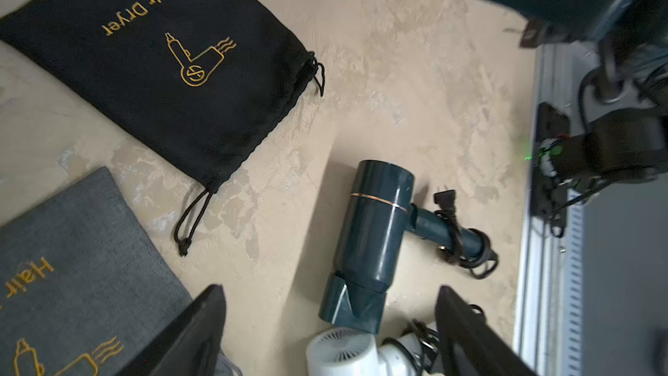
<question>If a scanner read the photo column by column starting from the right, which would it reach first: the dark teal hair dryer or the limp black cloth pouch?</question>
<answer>The dark teal hair dryer</answer>
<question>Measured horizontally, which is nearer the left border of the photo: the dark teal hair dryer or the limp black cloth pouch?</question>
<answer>The limp black cloth pouch</answer>
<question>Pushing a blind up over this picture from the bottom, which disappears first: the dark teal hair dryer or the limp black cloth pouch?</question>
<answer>The dark teal hair dryer</answer>
